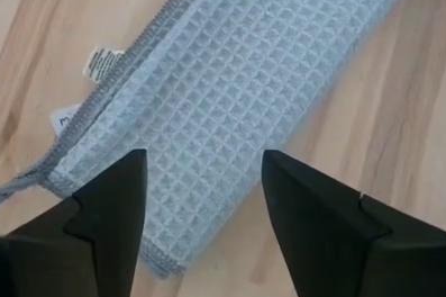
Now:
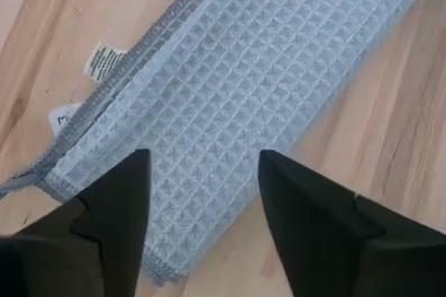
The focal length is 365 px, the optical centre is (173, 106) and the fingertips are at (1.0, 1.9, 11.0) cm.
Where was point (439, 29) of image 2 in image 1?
[422, 26]
